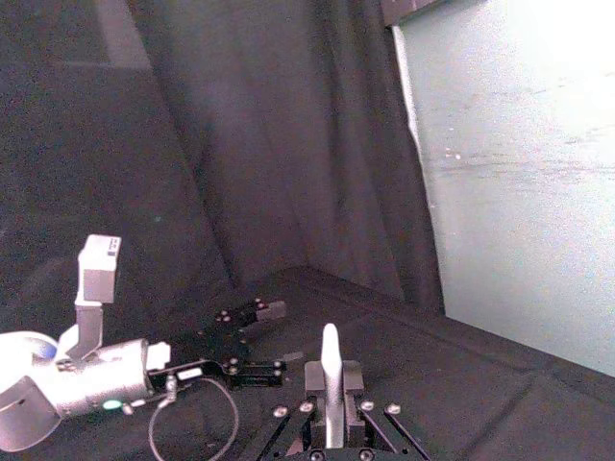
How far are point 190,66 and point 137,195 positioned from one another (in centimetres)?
26.8

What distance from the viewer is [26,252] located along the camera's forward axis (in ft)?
2.22

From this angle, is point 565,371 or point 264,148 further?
point 264,148

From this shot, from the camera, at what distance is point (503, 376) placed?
0.41 metres

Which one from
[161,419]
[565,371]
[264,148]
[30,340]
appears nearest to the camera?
[30,340]

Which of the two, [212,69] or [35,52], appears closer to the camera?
[35,52]

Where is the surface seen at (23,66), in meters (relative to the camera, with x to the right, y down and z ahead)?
(-0.468, -0.271, 0.619)

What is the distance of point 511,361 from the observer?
0.43 metres

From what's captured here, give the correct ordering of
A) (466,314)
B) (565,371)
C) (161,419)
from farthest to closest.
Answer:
1. (466,314)
2. (161,419)
3. (565,371)

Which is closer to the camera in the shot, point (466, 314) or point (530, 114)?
point (530, 114)

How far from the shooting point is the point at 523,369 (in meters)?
0.41

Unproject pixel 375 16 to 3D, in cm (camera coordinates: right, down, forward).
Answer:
(14.1, -44.4, 77.8)

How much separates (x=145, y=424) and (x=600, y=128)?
0.77m

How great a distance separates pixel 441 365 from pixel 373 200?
493 millimetres

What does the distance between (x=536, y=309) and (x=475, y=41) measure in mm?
530

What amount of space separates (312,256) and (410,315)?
372 millimetres

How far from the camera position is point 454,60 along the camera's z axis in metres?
0.72

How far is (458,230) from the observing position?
84.8 centimetres

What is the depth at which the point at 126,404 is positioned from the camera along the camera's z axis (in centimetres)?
37.9

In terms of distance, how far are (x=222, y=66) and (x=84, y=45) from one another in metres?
0.24

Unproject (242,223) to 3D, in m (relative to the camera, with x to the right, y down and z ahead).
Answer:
(-0.142, -0.017, 0.838)

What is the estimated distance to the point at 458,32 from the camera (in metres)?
0.70

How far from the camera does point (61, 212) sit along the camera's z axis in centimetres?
68.4
